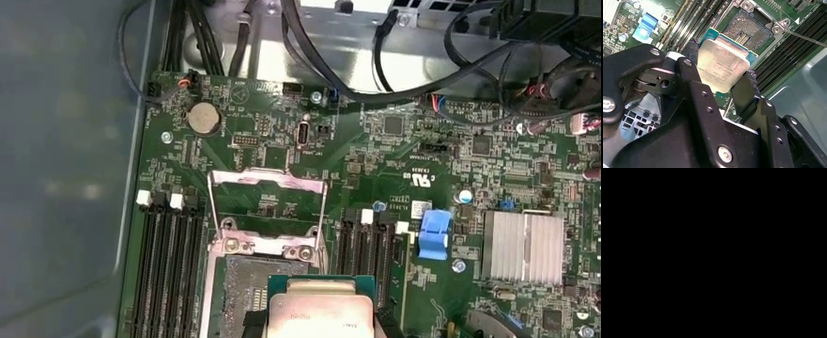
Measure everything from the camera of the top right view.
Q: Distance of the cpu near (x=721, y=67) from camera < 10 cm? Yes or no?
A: no
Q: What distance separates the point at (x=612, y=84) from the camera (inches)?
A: 2.7 in
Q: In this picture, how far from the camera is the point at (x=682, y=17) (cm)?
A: 20.3 cm
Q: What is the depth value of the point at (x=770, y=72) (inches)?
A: 9.9 in
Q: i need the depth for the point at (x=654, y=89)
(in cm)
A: 10.3 cm
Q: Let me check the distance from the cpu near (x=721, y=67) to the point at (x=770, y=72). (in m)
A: 0.125 m
